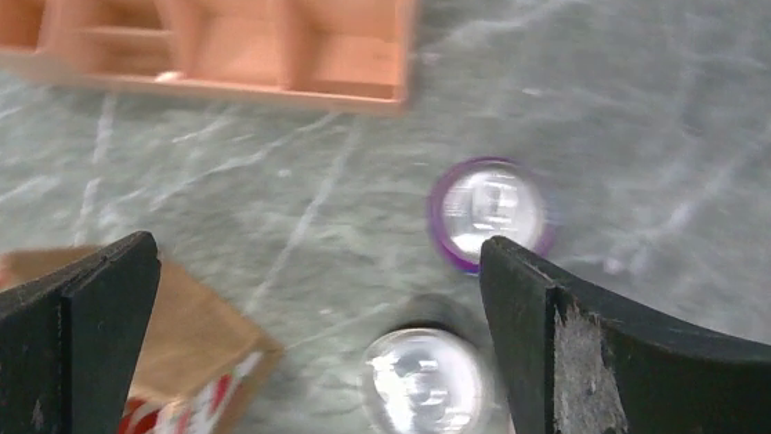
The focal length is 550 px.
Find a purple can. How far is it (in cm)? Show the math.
Location: (491, 212)
Edge pixels: (430, 230), (542, 195)
Apparent size = √((542 - 430)² + (230 - 195)²) = 117 px
True size ≈ 5.9 cm
Distance = focal length · true size / apparent size = 550 · 5.9 / 117 = 27.7 cm
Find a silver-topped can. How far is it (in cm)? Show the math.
Location: (424, 386)
Edge pixels: (360, 377), (490, 399)
Apparent size = √((490 - 360)² + (399 - 377)²) = 132 px
True size ≈ 5.7 cm
Distance = focal length · true size / apparent size = 550 · 5.7 / 132 = 23.8 cm
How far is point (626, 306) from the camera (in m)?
0.091
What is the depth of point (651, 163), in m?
0.372
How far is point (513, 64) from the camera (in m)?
0.398
